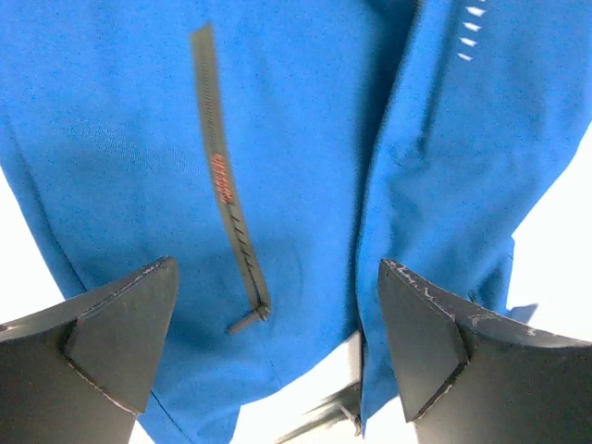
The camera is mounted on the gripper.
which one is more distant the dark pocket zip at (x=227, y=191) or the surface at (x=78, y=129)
dark pocket zip at (x=227, y=191)
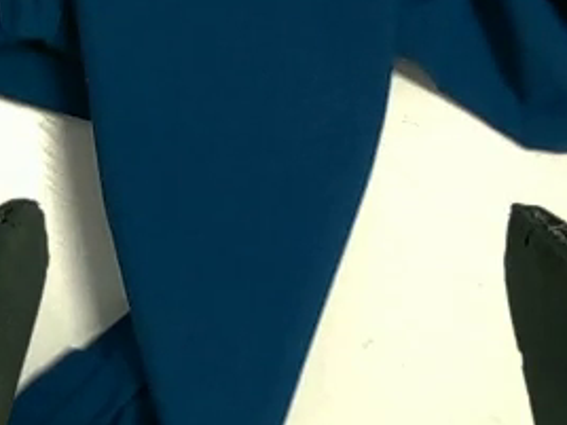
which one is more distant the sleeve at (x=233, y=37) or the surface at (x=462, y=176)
surface at (x=462, y=176)
